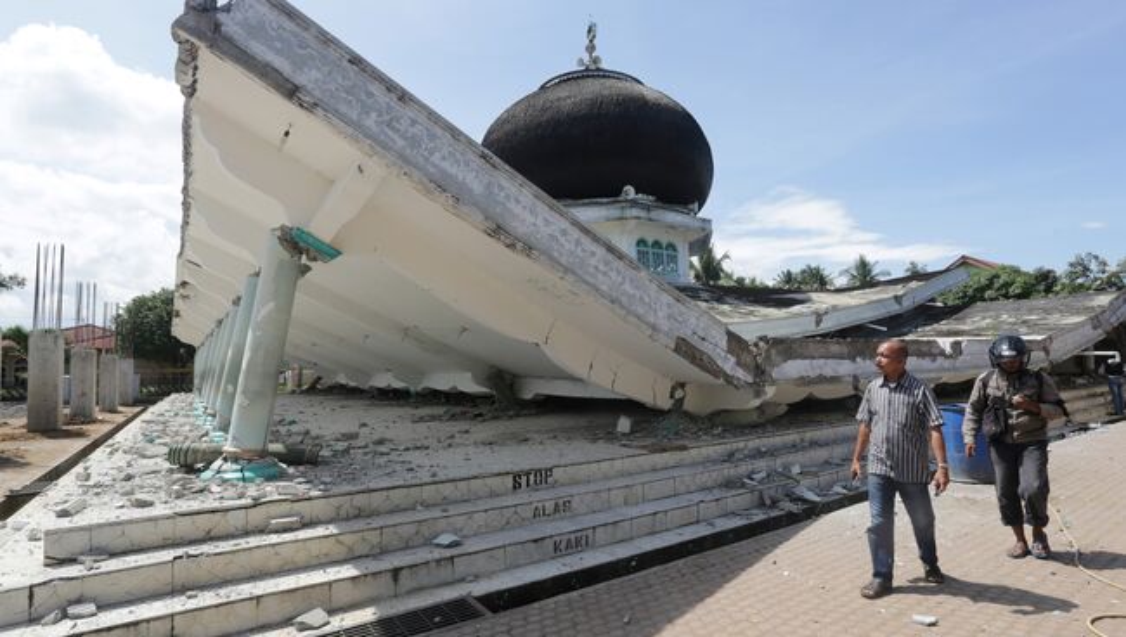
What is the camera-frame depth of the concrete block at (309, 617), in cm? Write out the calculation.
Edges: (294, 627), (328, 614)
Physical size across the line of sight ≈ 19.5 cm
Size in the image = sqrt((328 - 294)^2 + (627 - 614)^2) = 36 px
Focal length ≈ 660 px
Distance = focal length * physical size / size in the image = 660 * 19.5 / 36 = 357.5 cm
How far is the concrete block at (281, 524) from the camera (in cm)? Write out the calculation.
Edges: (265, 528), (302, 523)
Physical size across the line of sight ≈ 22.9 cm
Size in the image = sqrt((302 - 265)^2 + (528 - 523)^2) = 37 px
Distance = focal length * physical size / size in the image = 660 * 22.9 / 37 = 408.5 cm
